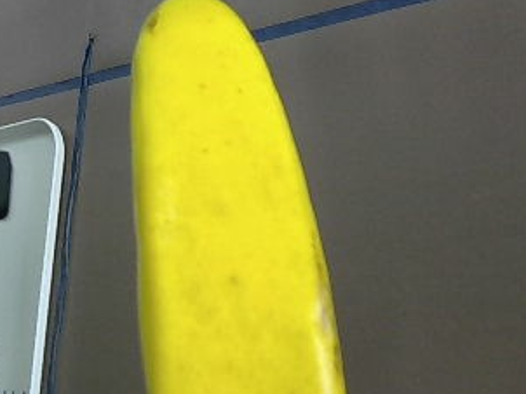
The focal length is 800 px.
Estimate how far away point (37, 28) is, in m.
0.724
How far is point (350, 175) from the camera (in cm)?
47.4
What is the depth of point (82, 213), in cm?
62.5
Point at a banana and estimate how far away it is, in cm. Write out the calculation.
Pixel: (239, 332)
Edges: (140, 300), (327, 281)
Size in the image = √((327 - 140)² + (300 - 281)²) = 188 px
Actual size ≈ 3.2 cm
Depth = focal length · actual size / size in the image = 800 · 3.2 / 188 = 13.6 cm
